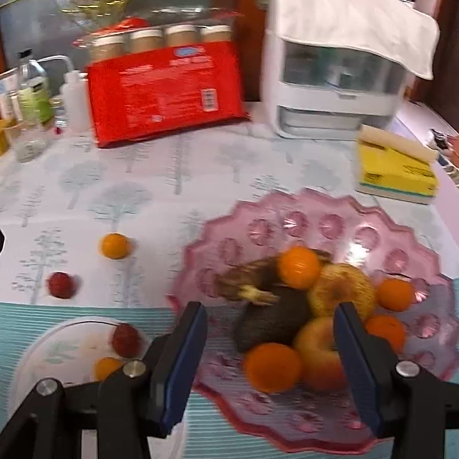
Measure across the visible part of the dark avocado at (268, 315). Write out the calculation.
Physical size ≈ 6.7 cm
Opposite edges: (235, 321), (310, 309)
Size in pixels = √((310 − 235)² + (321 − 309)²) = 76 px
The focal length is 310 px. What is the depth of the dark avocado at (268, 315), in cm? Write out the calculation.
Distance = focal length × physical size / size in pixels = 310 × 6.7 / 76 = 27.3 cm
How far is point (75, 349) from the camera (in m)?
0.261
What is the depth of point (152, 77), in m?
0.459
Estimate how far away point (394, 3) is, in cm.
39.9
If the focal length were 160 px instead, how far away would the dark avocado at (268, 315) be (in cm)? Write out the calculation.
Distance = focal length × physical size / size in pixels = 160 × 6.7 / 76 = 14.1 cm
